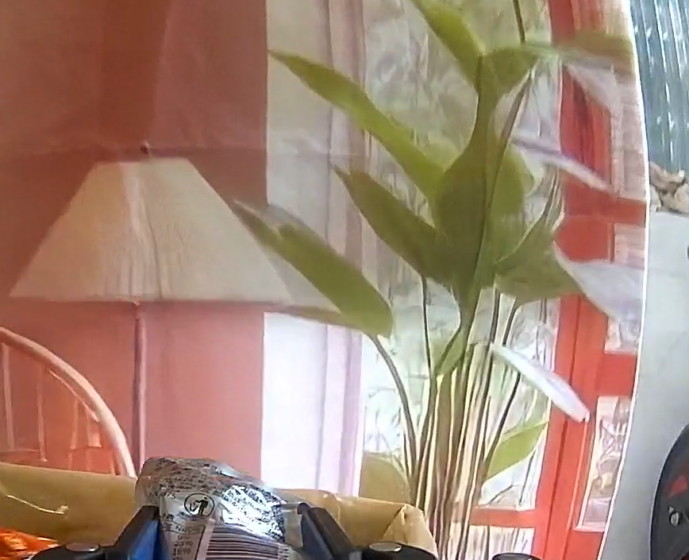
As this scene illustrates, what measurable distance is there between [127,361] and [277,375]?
0.419ft

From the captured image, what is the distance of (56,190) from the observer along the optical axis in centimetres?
45.1

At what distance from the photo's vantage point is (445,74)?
1.653ft

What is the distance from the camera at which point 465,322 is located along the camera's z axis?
0.516 meters

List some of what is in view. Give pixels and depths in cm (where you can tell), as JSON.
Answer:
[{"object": "barcode", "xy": [228, 531], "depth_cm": 11.9}, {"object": "lamp", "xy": [148, 245], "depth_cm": 46.8}, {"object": "box", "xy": [402, 527]}, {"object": "tall leafy plant", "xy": [466, 229], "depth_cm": 51.3}]

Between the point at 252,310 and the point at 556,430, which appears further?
the point at 556,430

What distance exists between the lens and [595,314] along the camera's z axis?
1.777 feet

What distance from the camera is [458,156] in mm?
509

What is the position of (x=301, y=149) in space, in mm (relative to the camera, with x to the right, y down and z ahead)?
(-33, -108, 485)

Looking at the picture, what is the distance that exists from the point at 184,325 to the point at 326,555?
1.301 ft

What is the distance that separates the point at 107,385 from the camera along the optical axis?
1.544ft

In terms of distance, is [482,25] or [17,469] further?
[482,25]

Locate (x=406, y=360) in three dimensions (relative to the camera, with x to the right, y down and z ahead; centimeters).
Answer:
(5.4, 6.8, 51.3)

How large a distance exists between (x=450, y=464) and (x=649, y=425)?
1143 millimetres

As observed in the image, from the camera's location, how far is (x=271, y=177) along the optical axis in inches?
18.98

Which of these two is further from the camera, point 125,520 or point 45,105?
point 45,105

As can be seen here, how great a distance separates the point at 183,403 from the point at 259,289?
0.117 metres

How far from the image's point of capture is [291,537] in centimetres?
12.3
